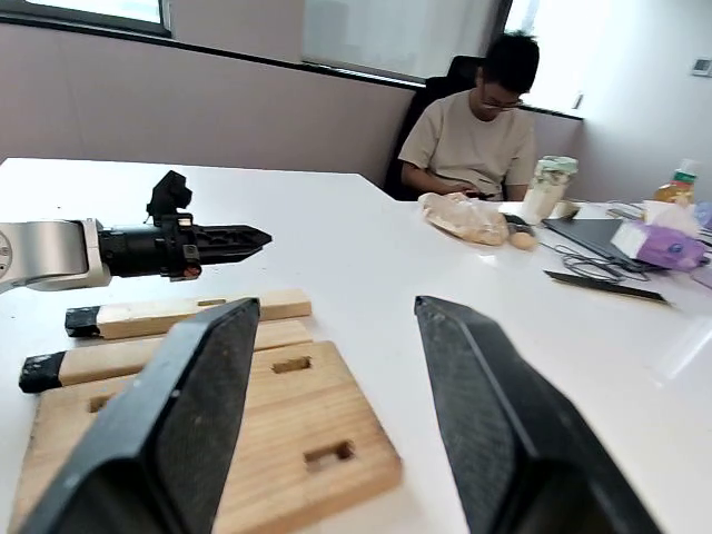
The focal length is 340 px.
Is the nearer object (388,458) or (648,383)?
(388,458)

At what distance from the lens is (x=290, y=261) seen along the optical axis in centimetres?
50.3

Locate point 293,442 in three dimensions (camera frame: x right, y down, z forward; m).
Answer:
(-0.037, 0.112, 0.244)

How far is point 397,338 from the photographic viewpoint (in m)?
0.395

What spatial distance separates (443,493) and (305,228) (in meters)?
0.465

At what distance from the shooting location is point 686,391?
15.81 inches

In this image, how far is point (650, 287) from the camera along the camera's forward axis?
635 mm

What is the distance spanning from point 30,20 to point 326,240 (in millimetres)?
1286

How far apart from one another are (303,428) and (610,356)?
416 millimetres

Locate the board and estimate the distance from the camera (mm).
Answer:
[289,434], 248 mm

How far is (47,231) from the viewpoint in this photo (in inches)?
9.98

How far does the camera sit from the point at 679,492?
28.5 centimetres

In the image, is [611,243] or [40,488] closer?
[40,488]

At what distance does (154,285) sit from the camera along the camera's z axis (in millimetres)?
407

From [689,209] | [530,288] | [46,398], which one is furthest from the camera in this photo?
[689,209]

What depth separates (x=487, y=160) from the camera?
1267 millimetres

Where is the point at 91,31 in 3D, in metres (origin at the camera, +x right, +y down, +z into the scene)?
(-0.815, -0.823, 1.070)

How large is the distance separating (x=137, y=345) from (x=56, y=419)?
0.281 feet
